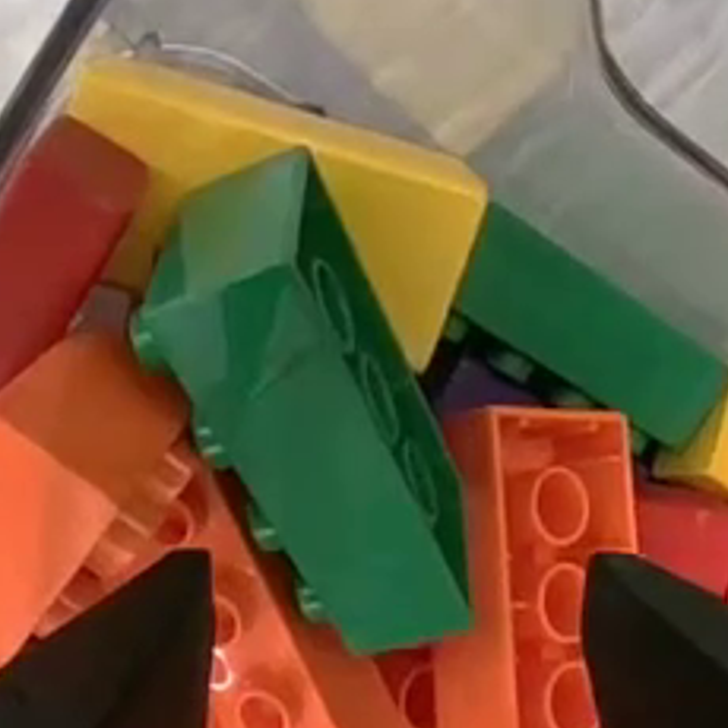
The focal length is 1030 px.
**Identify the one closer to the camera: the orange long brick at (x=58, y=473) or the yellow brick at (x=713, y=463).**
the orange long brick

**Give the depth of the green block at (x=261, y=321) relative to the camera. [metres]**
approximately 0.119 metres

